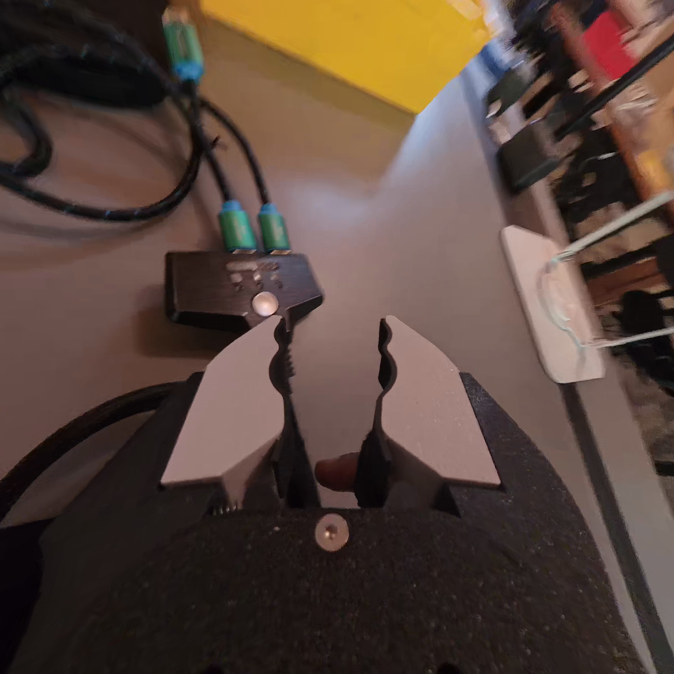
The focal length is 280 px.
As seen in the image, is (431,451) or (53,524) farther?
(53,524)

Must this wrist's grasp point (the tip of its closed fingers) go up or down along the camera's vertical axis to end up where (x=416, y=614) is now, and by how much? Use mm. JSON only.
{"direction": "down", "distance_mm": 49}

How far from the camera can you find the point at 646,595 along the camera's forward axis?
309 mm

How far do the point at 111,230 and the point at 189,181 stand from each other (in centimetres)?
5.6

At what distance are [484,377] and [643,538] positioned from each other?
30.3cm

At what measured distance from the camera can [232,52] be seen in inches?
9.86

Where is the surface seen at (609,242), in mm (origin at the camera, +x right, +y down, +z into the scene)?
(3051, -1061, 3161)

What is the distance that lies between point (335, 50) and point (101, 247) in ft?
0.999

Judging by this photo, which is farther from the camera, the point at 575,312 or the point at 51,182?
the point at 575,312

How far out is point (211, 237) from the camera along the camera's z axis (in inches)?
7.58

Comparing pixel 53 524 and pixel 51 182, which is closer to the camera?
pixel 53 524

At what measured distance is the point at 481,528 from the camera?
0.179 feet

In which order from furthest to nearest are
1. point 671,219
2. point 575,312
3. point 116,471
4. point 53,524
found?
point 671,219
point 575,312
point 53,524
point 116,471

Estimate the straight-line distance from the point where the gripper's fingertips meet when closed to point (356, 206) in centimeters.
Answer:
17.2

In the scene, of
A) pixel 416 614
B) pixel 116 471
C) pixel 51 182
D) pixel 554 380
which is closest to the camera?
pixel 416 614

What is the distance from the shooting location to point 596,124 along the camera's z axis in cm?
138.4

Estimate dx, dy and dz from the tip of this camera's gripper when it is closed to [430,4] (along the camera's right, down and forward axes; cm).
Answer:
(8.8, -29.9, 11.6)

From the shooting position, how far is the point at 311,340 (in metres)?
0.207

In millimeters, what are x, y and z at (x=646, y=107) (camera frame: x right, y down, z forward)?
(1454, -1078, 1327)

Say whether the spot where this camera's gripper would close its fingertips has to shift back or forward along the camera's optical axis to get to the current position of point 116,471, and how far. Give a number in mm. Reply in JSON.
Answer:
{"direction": "back", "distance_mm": 82}

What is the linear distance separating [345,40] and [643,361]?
167.1cm

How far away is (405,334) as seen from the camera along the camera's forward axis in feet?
0.371

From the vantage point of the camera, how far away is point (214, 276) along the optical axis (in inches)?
6.17

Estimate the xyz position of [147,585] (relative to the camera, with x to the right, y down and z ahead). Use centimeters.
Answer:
(-2.9, 3.8, 4.3)

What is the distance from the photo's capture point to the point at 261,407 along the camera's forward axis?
0.080 meters

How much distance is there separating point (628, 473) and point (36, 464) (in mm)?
576

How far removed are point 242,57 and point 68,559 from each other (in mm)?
358
